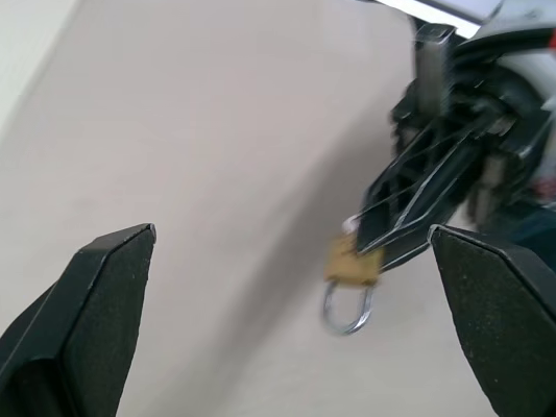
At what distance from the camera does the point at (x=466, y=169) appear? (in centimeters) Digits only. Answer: 15.0
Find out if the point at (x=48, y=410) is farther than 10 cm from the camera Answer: no
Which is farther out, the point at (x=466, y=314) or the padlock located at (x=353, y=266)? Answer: padlock located at (x=353, y=266)
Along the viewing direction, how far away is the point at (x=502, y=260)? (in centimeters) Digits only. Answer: 7.8
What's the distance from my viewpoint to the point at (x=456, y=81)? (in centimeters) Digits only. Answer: 16.4
